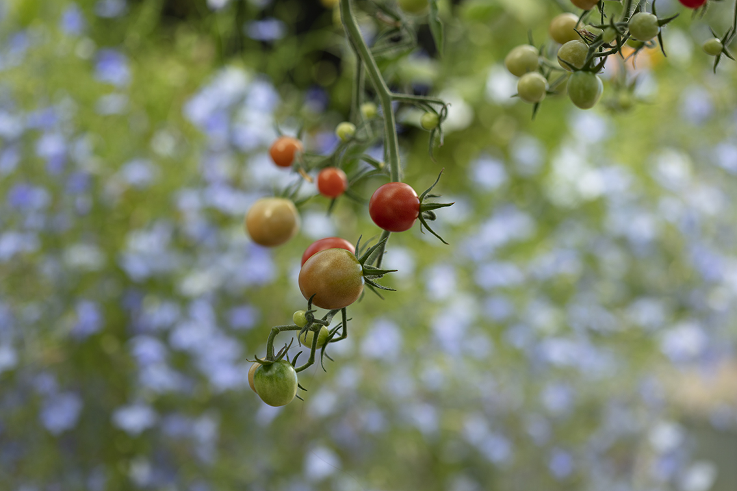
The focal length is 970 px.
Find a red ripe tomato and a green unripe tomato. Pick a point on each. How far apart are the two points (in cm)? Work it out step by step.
Red ripe tomato: pixel (326, 245), depth ≈ 42.3 cm
Green unripe tomato: pixel (275, 382), depth ≈ 37.9 cm
Difference in the image plane ≈ 5.7 cm
Depth difference = 42.3 − 37.9 = 4.4 cm
Distance = √(difference in the image plane² + depth difference²) = √(5.7² + 4.4²) = 7.2 cm
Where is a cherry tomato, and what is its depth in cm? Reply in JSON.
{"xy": [331, 278], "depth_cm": 38.0}
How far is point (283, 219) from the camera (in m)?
0.502
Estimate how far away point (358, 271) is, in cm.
38.4
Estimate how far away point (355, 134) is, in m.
0.508
